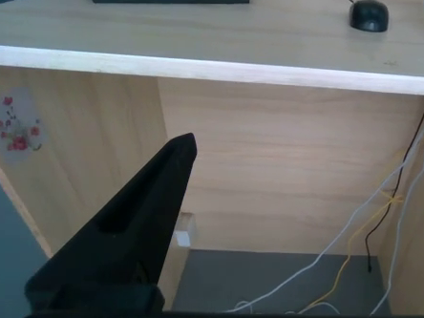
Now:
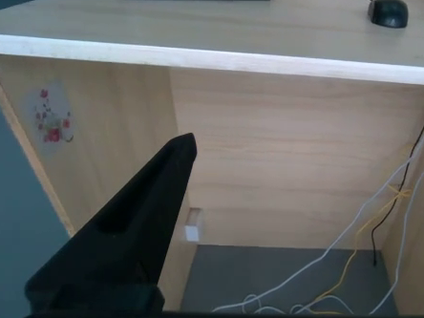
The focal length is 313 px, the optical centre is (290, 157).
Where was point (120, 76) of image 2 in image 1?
[99, 82]
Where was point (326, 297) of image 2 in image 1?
[318, 304]
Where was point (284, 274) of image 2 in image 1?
[276, 280]
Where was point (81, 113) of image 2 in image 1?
[53, 120]
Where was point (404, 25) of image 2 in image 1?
[384, 29]
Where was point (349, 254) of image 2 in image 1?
[342, 260]
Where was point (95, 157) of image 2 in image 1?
[70, 164]
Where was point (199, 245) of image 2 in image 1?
[191, 250]
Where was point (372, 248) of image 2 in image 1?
[367, 254]
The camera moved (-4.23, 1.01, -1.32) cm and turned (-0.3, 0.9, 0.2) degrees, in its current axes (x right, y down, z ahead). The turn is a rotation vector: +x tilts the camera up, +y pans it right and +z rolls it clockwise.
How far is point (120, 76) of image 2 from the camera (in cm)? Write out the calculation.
In image 1: (99, 82)
Lens distortion: small
Without the rotation = (99, 82) rotated by (0.3, -0.9, -0.2) degrees = (92, 80)
Parallax in x = 92 - 120 = -28 px
Pixels from centre = 92 - 290 = -198 px
Depth = (focal length * move right - pixels from centre * move ahead) / parallax = (313 * (-4.23) - (-198) * (-1.32)) / (-28) = (-1323.99 - 261.36) / (-28) = -1585.35 / (-28) = 56.6 cm
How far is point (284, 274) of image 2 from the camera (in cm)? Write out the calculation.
In image 1: (276, 280)
Lens distortion: small
Without the rotation = (276, 280) rotated by (0.3, -0.9, -0.2) degrees = (272, 278)
Parallax in x = 272 - 284 = -12 px
Pixels from centre = 272 - 290 = -18 px
Depth = (focal length * move right - pixels from centre * move ahead) / parallax = (313 * (-4.23) - (-18) * (-1.32)) / (-12) = (-1323.99 - 23.76) / (-12) = -1347.75 / (-12) = 112.3 cm
